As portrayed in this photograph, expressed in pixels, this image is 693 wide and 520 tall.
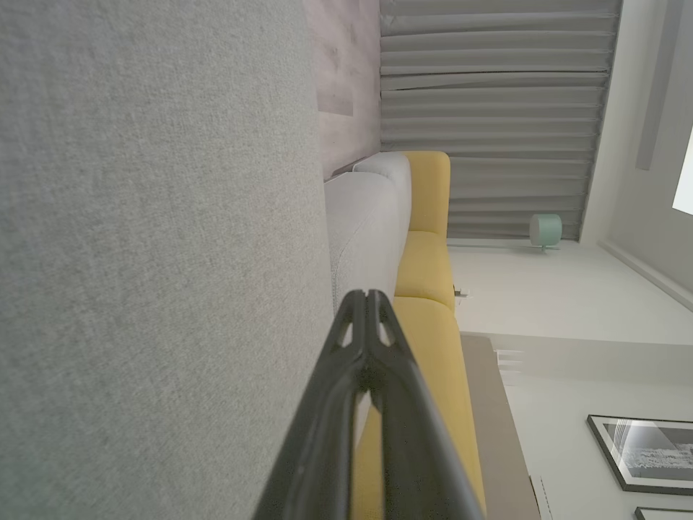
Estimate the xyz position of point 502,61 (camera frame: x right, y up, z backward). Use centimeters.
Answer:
(140.3, 179.3, -313.1)

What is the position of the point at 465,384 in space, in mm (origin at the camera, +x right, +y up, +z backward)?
(420, -441, -1210)

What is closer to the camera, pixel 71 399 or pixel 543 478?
pixel 71 399

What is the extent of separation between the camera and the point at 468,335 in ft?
6.50

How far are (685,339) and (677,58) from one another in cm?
219.1

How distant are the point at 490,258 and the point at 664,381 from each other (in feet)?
5.15

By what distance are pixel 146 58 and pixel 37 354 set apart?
0.12 metres

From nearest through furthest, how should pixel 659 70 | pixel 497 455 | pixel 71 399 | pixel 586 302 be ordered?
pixel 71 399 → pixel 497 455 → pixel 586 302 → pixel 659 70

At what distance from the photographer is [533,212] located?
3512 mm

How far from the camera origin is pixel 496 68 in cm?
315.9

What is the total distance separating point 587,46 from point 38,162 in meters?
4.03

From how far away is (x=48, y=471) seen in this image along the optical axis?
109 millimetres

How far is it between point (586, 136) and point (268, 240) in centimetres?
389.9

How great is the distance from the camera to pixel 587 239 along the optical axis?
340.5cm

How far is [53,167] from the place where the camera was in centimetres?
11.1

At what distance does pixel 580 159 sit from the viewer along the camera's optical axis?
10.688 feet

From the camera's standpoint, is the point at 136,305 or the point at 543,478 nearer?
the point at 136,305

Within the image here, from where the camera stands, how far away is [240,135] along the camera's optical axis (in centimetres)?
21.3

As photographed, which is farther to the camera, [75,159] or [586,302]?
[586,302]

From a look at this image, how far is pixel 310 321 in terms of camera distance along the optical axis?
1.081 ft

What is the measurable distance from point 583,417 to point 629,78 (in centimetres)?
295.4

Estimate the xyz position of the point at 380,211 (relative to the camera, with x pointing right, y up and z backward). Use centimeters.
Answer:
(11.0, 15.7, -113.4)

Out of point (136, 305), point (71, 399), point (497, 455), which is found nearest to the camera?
point (71, 399)
